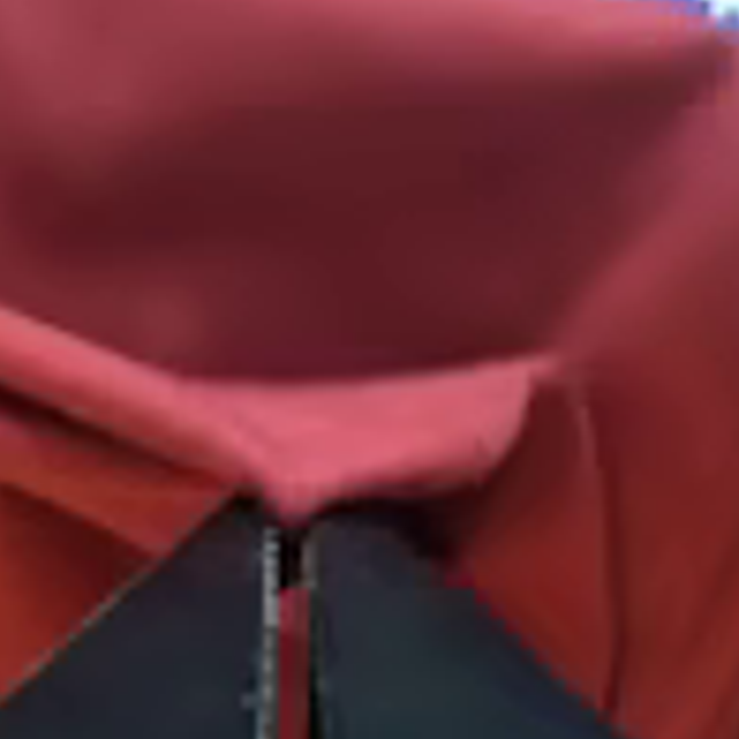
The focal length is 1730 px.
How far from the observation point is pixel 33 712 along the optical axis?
0.377 feet

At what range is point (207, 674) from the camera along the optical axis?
4.78 inches

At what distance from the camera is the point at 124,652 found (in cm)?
12.5

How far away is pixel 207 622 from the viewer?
0.131 m

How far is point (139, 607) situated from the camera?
0.133m

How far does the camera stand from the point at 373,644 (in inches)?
5.05

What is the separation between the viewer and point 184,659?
12.4cm

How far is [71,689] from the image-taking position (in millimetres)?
119
